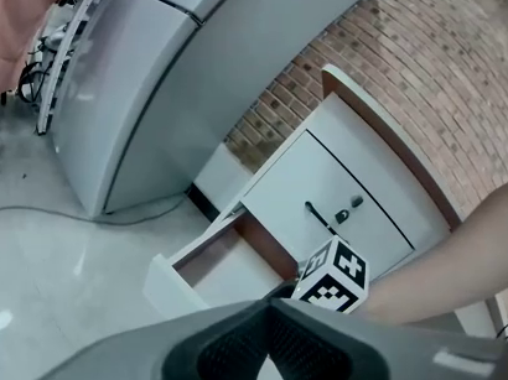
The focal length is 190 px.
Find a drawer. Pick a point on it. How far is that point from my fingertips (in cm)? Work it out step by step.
Where the fingertips would meet: pixel (283, 299), depth ≈ 11.0 cm
Drawer: pixel (306, 173), depth ≈ 33.4 cm
Forward = object depth − fingertip depth = 33.4 − 11.0 = 22.4 cm
Right of the fingertips ≈ 5.8 cm
Down from the fingertips ≈ -12.7 cm
Distance = √(forward² + right² + down²) = √(22.4² + 5.8² + (-12.7)²) = 26.4 cm
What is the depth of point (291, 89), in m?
0.797
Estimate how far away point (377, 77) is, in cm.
67.5
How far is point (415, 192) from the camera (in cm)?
28.3
